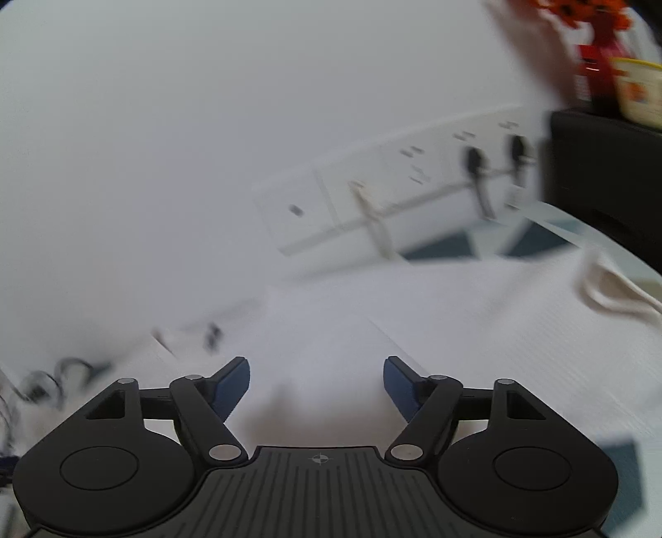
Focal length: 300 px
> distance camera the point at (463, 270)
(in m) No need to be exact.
about 0.34 m
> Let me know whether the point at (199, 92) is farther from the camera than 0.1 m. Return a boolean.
true
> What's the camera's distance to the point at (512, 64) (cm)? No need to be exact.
about 31 cm
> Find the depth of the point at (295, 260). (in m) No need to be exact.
about 0.45 m
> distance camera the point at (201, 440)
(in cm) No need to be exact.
about 6 cm
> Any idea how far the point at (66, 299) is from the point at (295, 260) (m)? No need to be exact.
about 0.45 m
